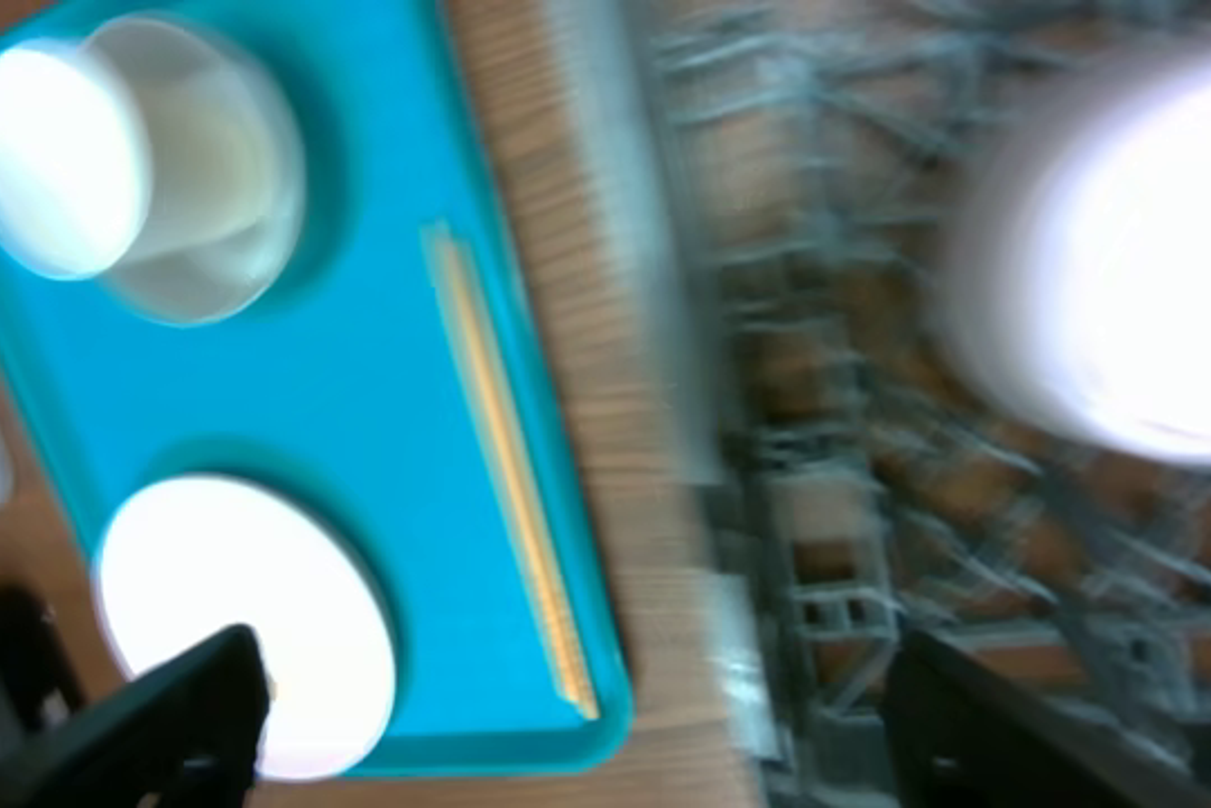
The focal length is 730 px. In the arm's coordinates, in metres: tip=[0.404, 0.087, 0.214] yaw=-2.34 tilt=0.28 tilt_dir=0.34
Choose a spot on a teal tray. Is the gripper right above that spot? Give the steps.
Teal tray: pixel (301, 396)
Where the gripper would land: (679, 405)
Gap right in the picture ≈ -0.196 m
Gap up in the picture ≈ -0.045 m
Picture right, in the arm's axes = (cos(yaw), sin(yaw)) = (cos(-2.34), sin(-2.34)) = (-0.696, -0.718)
Picture up, in the arm's axes = (-sin(yaw), cos(yaw)) = (0.718, -0.696)
Move = gap right * picture right + gap up * picture up = -0.196 * (-0.696, -0.718) + (-0.045) * (0.718, -0.696) = (0.104, 0.172) m
New position = tip + move = (0.404, 0.087) + (0.104, 0.172) = (0.508, 0.259) m
Distance to move = sqrt(0.104^2 + 0.172^2) = 0.201 m
Lined up (within 0.02 m)? 0.201 >= 0.02, so no
